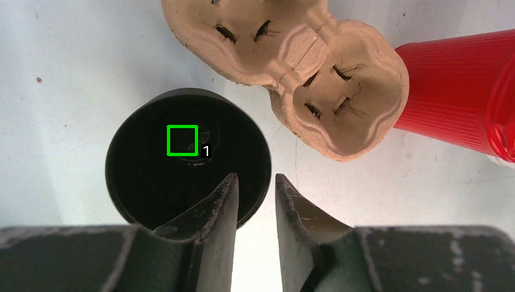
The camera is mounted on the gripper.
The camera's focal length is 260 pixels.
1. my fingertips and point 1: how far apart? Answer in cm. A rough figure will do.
10 cm.
